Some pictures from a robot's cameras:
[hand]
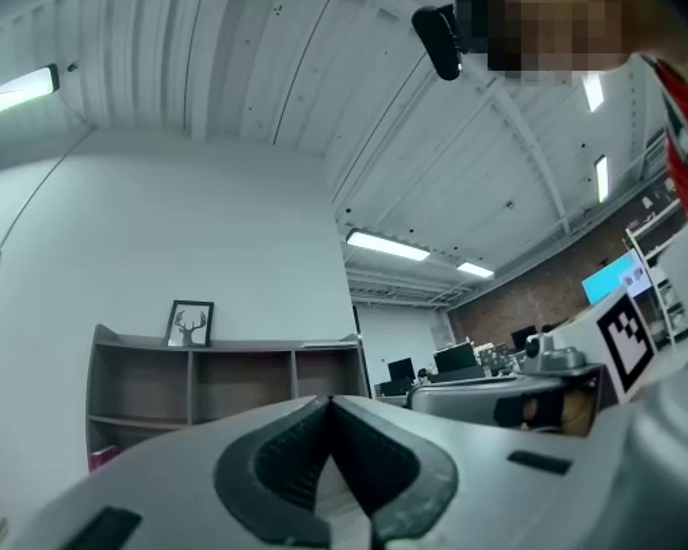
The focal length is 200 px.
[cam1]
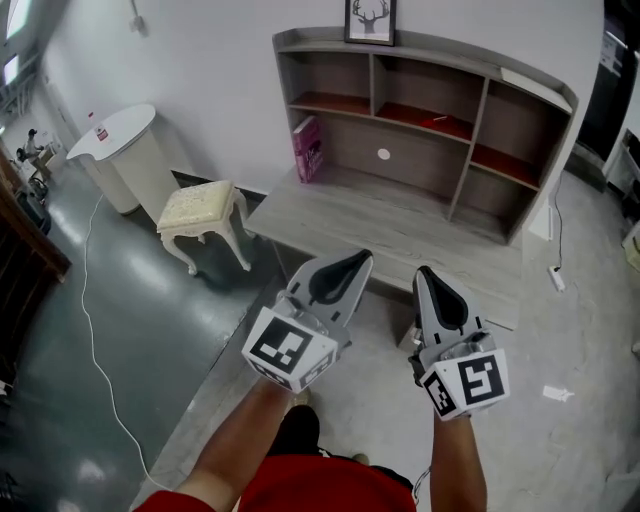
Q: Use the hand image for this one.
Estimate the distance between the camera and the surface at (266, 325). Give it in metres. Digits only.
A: 0.73
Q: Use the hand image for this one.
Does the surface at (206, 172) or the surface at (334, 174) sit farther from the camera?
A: surface at (334, 174)
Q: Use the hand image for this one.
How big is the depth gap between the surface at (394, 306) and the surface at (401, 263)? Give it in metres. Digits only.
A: 1.28
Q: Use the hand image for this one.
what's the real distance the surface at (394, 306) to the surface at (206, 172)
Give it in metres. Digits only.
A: 4.39
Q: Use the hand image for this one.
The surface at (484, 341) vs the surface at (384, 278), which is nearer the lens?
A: surface at (384, 278)
